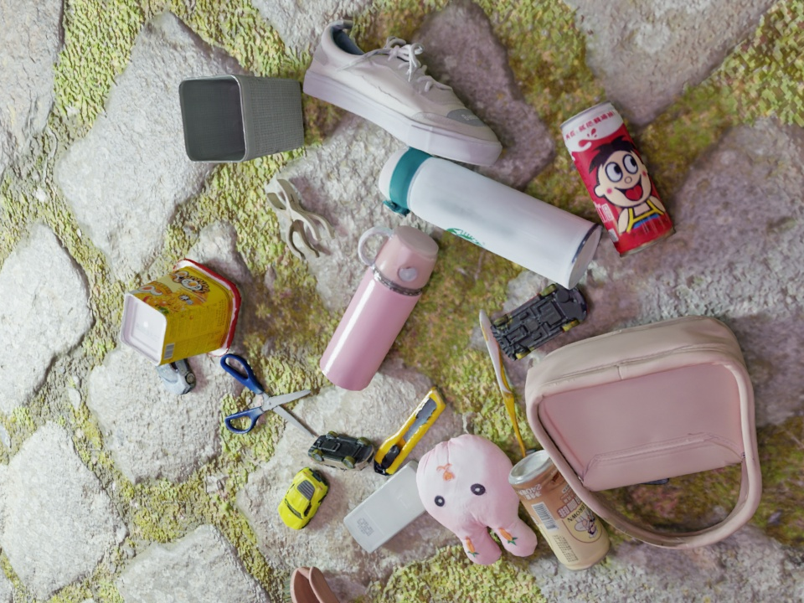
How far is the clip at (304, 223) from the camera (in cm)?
90.2
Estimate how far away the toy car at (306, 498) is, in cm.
102.9
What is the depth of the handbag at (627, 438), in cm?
71.7
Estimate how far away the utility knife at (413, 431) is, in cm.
91.4
